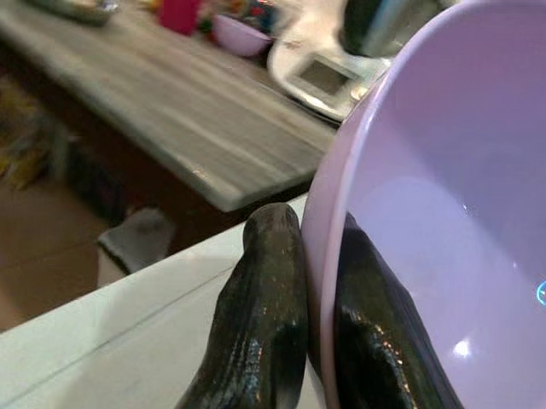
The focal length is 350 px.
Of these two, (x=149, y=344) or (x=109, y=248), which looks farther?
(x=109, y=248)

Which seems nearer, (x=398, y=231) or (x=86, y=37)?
(x=398, y=231)

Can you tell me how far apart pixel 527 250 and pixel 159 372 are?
16.1 centimetres

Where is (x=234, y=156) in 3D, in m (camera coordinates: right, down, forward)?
(-0.040, -0.043, 0.353)

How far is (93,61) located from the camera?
41.4cm

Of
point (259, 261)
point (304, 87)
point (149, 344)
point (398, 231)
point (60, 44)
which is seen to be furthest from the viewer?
point (304, 87)

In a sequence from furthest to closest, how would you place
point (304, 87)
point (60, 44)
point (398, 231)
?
point (304, 87) → point (60, 44) → point (398, 231)

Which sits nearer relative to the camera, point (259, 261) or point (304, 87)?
point (259, 261)

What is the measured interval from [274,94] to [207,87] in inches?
7.52

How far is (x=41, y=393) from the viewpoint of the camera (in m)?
0.121

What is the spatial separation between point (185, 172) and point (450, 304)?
0.232 meters

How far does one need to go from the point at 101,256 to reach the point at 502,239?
899mm

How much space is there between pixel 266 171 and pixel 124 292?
0.209m

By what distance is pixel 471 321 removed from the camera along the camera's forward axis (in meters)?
0.139

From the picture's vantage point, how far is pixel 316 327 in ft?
0.206

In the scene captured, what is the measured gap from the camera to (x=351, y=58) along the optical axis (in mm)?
661

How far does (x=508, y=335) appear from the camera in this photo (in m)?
0.139

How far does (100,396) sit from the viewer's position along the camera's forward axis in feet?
0.416

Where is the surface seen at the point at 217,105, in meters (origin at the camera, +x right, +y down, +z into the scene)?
(-0.075, -0.126, 0.468)

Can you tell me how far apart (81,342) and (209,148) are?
230 millimetres

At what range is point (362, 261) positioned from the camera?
0.063 m

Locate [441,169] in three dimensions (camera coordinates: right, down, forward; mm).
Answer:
(64, -11, 131)

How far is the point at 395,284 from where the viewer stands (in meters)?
0.062
